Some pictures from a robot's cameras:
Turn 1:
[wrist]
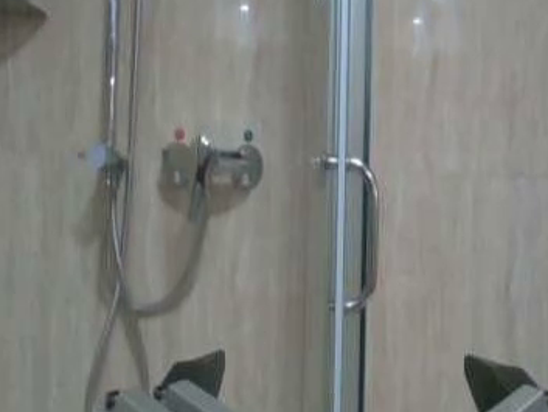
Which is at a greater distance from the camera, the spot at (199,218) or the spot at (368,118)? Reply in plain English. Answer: I think the spot at (199,218).
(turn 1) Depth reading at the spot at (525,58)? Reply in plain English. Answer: Estimated at 106.0 cm.
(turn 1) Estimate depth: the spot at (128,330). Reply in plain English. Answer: 104.4 cm from the camera.
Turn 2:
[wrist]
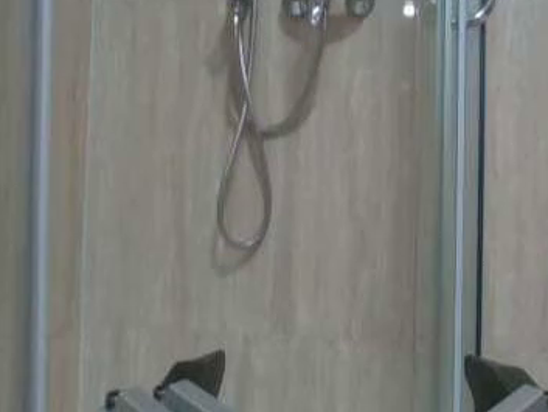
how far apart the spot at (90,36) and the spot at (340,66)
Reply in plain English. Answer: Around 57.7 cm, point to point.
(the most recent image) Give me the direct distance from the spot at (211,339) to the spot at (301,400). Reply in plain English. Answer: It's about 21.7 cm.
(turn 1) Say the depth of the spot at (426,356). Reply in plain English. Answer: Close to 103.8 cm.
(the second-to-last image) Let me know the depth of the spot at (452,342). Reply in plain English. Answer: 103.8 cm, roughly.
